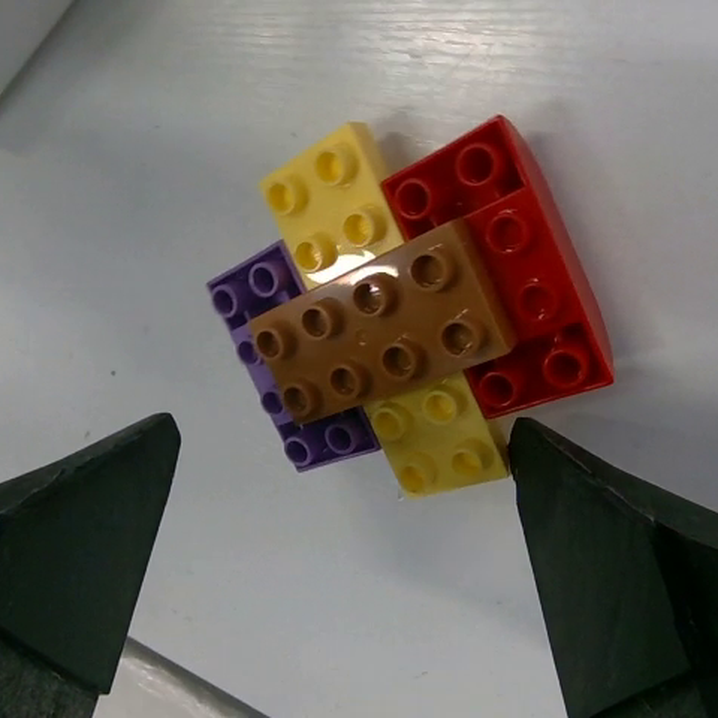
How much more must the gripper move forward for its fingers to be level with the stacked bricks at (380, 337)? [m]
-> 0.009 m
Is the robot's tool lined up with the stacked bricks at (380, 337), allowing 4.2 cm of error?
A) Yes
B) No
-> A
